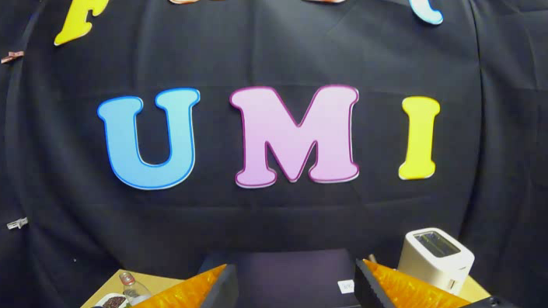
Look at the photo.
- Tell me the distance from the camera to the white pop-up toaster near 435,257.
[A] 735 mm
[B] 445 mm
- B
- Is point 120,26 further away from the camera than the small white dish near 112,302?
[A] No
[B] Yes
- B
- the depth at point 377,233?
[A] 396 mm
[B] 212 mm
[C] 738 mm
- C
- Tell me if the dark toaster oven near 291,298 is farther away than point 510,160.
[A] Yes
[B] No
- B
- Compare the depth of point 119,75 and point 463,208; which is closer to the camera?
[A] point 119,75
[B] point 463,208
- A
